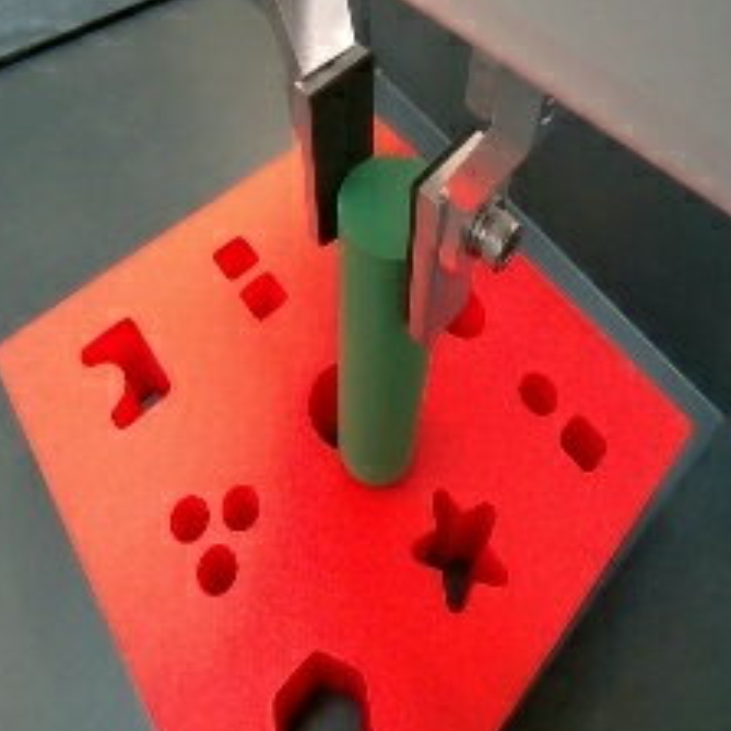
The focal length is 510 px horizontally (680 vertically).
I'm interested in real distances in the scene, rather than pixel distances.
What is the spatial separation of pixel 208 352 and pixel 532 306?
16.1 centimetres

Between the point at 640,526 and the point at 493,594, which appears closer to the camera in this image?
the point at 493,594

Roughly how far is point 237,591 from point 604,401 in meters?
0.173

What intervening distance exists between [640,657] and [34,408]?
266mm

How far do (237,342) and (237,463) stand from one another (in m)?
0.048

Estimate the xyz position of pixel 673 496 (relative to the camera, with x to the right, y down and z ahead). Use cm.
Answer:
(16.2, 5.2, 26.8)

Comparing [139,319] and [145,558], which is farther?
[139,319]

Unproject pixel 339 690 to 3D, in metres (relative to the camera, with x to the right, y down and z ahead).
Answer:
(-0.011, 0.104, 0.217)

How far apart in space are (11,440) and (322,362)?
173mm

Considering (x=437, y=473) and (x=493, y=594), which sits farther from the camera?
(x=437, y=473)

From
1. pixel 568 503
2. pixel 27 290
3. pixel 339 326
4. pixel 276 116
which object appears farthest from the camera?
pixel 276 116

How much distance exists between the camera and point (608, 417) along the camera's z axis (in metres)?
0.234

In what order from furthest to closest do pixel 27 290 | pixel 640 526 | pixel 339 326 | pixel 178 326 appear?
pixel 27 290 → pixel 640 526 → pixel 178 326 → pixel 339 326

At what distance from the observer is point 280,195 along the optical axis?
0.931ft

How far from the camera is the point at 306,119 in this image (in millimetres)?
134

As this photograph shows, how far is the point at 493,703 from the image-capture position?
18.0 cm

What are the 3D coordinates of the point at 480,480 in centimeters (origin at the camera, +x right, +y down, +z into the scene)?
(4.8, 3.6, 21.7)

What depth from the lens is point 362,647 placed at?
0.186 metres

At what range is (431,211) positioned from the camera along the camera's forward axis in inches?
4.60

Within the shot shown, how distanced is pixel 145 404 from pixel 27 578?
0.082 meters

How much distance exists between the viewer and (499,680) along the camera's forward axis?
0.603 feet

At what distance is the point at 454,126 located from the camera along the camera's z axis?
38.0 cm

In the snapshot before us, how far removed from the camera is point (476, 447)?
22.4 centimetres
